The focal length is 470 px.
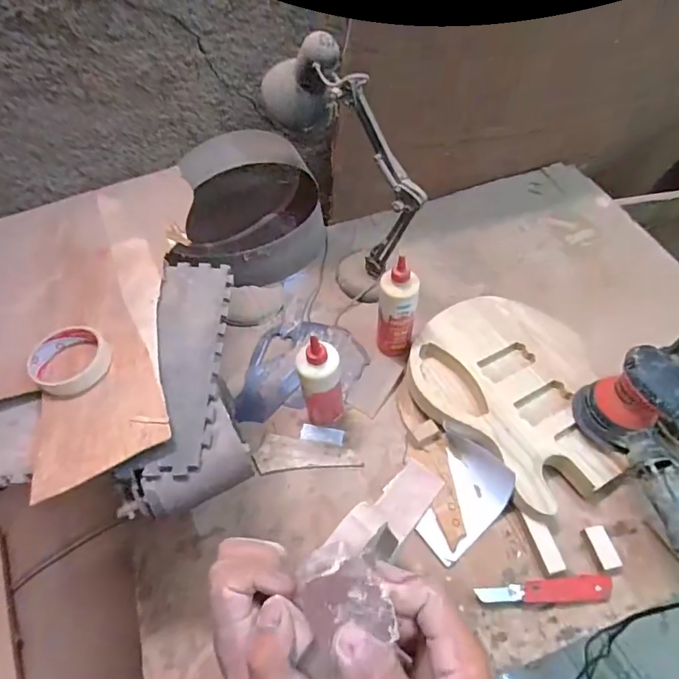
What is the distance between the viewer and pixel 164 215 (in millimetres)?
705

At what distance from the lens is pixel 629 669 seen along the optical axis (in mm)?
1163

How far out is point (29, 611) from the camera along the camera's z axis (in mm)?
991

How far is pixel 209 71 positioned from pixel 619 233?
90.8 cm

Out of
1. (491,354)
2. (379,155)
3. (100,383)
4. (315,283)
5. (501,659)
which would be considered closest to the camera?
(100,383)

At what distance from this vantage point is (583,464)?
74.1 centimetres

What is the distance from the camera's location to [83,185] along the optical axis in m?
0.890

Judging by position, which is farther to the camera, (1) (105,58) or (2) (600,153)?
(2) (600,153)

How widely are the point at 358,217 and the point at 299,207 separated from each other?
0.459 ft

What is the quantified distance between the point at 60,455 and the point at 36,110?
1.981ft

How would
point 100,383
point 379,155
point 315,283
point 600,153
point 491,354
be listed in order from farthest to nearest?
point 600,153
point 315,283
point 491,354
point 379,155
point 100,383

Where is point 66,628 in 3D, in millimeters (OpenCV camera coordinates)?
(-589, 623, 1003)

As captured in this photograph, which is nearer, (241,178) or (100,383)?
(100,383)

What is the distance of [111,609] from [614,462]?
110.1cm

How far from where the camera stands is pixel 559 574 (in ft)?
2.178

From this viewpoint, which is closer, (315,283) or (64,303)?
(64,303)

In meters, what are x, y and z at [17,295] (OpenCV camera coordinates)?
(-0.456, -0.062, 0.659)

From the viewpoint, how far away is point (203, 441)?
20.70 inches

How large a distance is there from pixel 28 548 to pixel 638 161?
2198 millimetres

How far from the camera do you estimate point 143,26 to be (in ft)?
2.472

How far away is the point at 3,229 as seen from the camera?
739 millimetres

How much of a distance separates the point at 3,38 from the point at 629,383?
40.47 inches

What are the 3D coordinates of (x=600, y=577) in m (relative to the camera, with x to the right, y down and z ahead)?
(0.373, 0.340, 0.665)
